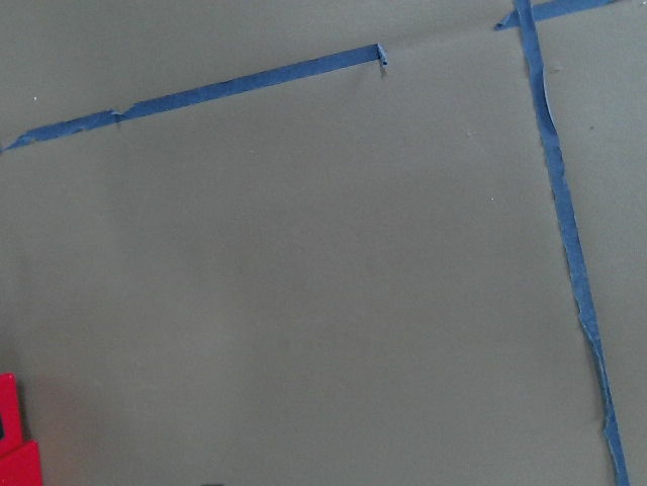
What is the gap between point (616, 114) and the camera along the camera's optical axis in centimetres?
28.2

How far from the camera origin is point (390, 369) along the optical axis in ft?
0.971

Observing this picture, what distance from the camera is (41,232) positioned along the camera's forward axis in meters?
0.322

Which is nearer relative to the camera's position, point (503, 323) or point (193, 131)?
point (503, 323)

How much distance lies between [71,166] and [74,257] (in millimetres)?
62

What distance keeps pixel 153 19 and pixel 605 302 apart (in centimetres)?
34.2

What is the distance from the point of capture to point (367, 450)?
0.975 ft

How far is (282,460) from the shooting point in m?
0.303

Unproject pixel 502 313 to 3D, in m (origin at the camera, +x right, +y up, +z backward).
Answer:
(0.110, -0.044, -0.289)

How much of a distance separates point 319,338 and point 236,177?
0.118m

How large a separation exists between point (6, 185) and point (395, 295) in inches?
10.97

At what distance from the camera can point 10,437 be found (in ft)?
0.987

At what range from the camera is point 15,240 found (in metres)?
0.324

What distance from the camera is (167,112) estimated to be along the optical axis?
1.028 feet

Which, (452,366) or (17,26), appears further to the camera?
(17,26)

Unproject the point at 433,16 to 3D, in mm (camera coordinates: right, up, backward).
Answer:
(68, 142, -295)

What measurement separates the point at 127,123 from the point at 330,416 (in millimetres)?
236

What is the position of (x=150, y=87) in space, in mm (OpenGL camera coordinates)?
(-118, 104, -315)

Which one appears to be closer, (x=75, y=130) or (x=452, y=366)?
(x=452, y=366)

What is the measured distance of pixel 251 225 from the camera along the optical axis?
0.307m

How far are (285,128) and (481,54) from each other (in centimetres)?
13.1
